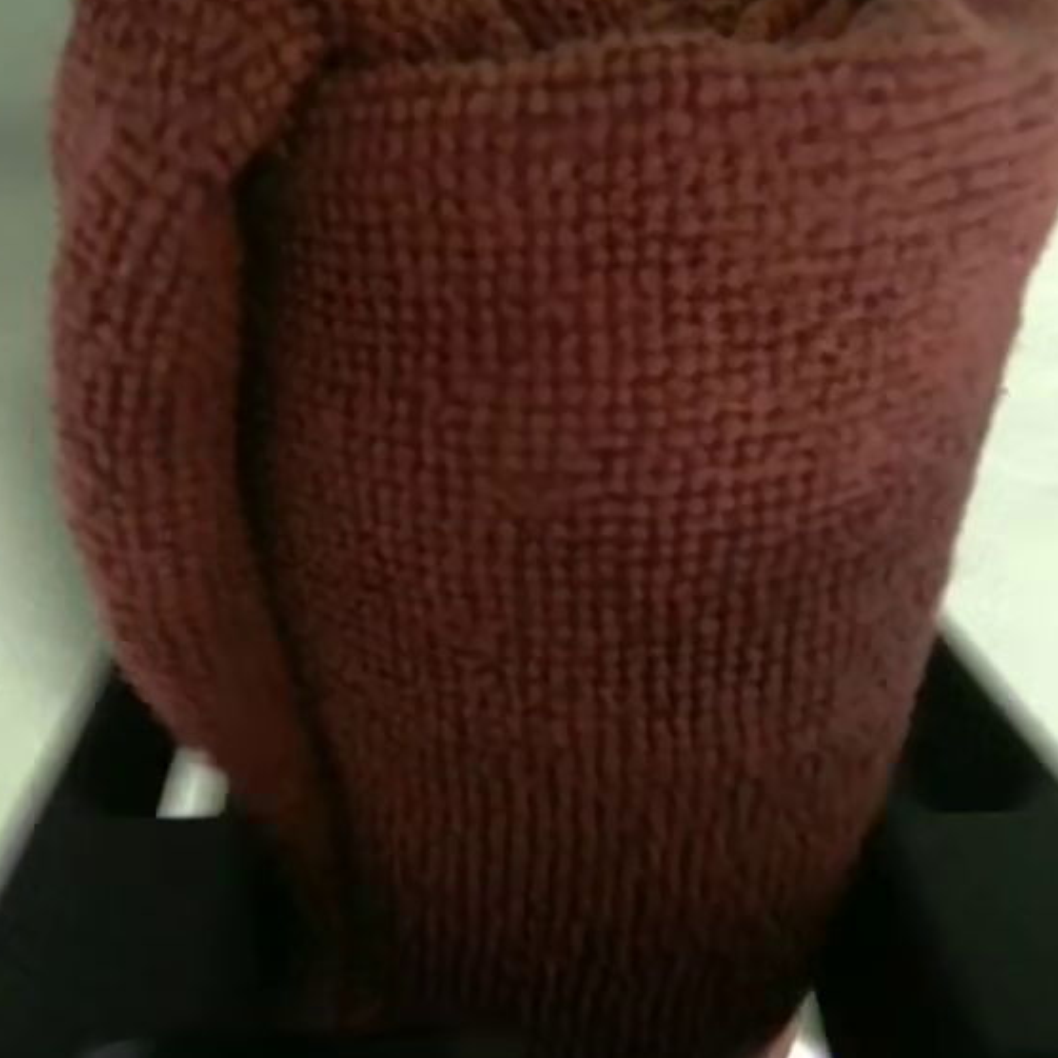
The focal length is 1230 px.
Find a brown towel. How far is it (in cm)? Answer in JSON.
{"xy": [581, 118], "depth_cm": 7.1}
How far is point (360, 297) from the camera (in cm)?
7.9
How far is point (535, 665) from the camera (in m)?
0.084
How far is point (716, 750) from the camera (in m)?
0.085
